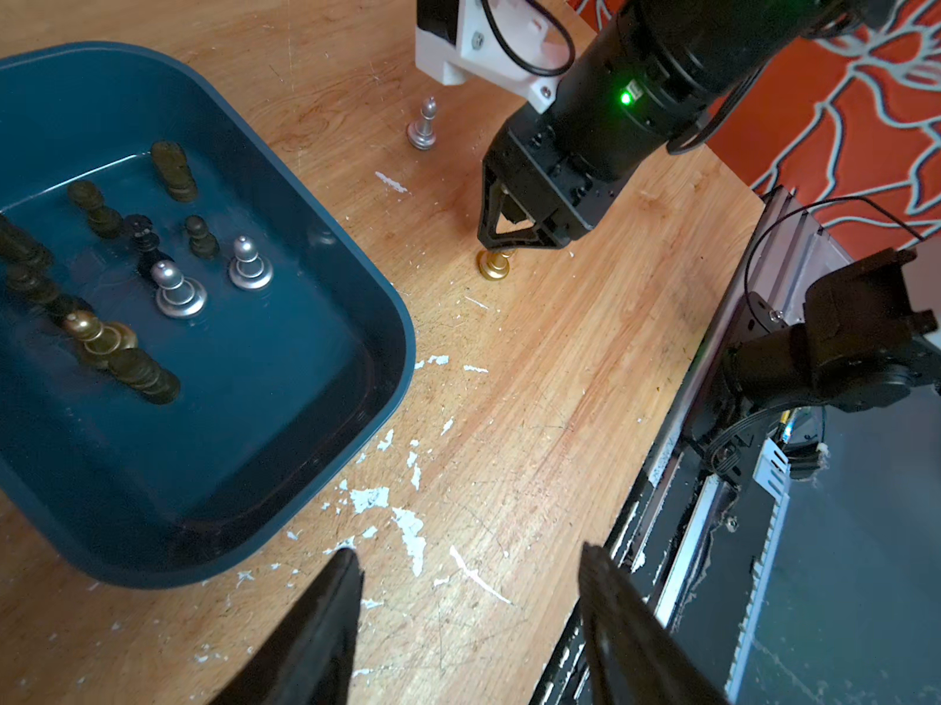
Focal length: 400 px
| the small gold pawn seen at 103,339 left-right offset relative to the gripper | left: 180 millimetres |
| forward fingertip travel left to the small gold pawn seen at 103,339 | 114 millimetres |
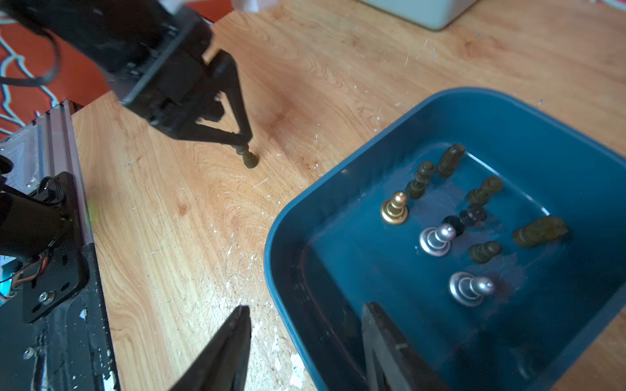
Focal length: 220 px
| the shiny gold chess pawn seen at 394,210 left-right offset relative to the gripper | right: 85 millimetres |
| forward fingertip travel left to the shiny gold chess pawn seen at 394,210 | 121 millimetres |
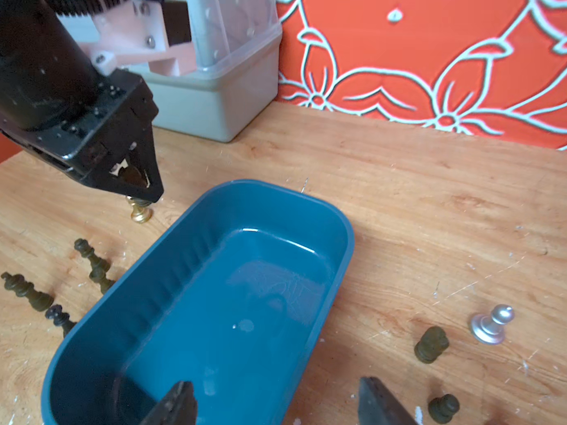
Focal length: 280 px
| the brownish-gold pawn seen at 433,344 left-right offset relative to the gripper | right: 122 millimetres |
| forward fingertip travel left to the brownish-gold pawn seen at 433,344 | 96 millimetres |
